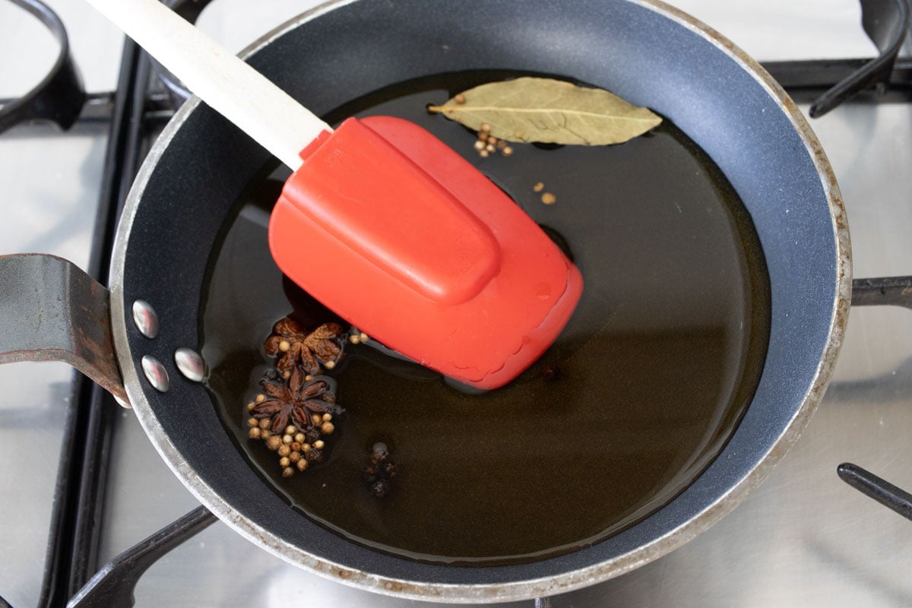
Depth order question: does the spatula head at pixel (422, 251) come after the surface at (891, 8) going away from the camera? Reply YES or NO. NO
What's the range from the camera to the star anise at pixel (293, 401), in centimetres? It's about 38 centimetres away.
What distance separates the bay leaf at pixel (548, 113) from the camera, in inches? 16 inches.
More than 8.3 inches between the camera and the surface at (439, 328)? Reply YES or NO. YES
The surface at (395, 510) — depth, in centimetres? 37 centimetres.
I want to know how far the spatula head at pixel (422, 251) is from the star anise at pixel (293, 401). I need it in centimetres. It comes to 7 centimetres.
